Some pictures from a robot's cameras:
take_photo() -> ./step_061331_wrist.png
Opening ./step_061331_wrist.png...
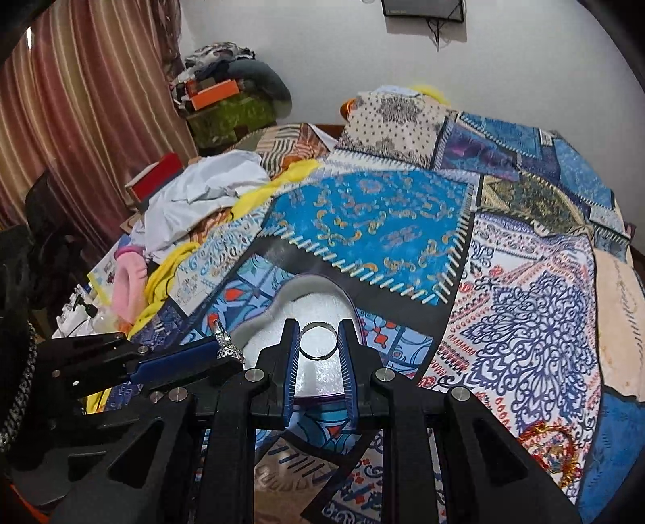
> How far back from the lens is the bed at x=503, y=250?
203 mm
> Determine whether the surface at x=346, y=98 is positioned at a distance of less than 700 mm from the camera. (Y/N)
N
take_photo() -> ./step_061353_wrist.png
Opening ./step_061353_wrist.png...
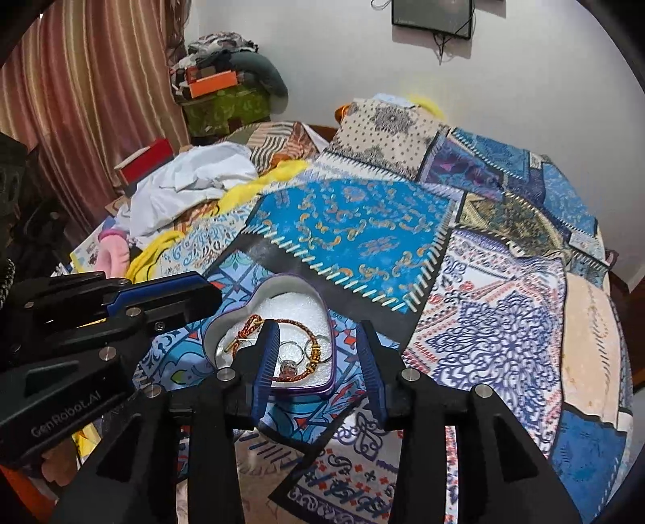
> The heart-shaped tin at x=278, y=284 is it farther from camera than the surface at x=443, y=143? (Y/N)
N
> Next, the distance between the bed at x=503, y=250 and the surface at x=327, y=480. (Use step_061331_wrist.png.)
252 mm
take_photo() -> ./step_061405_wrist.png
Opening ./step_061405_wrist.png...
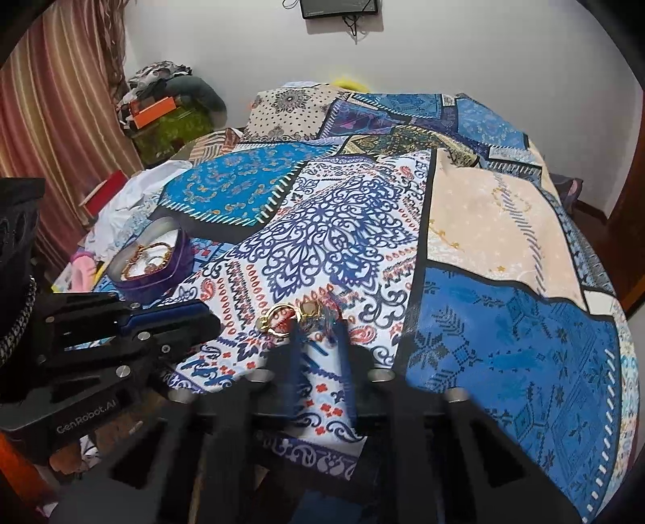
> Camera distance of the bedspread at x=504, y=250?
152 mm
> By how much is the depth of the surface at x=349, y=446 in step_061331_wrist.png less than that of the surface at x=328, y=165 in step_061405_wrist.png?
190 mm
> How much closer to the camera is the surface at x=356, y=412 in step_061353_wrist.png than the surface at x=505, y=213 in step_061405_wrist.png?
62 mm
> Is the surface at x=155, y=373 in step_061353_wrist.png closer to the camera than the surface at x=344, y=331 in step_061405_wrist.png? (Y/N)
N
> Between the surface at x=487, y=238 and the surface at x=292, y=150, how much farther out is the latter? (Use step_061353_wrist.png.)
631 mm
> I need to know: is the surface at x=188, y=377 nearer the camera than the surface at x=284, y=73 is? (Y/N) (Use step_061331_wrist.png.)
Y
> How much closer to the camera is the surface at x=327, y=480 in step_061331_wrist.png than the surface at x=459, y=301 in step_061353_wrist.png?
112 mm
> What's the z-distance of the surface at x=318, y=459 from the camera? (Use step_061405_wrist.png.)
69 mm
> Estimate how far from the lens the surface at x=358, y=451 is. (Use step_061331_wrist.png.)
104 mm
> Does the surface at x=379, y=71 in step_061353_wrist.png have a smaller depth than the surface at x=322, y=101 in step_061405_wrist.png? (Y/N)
N
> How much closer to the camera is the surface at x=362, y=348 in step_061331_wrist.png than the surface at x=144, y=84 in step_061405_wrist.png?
923 mm
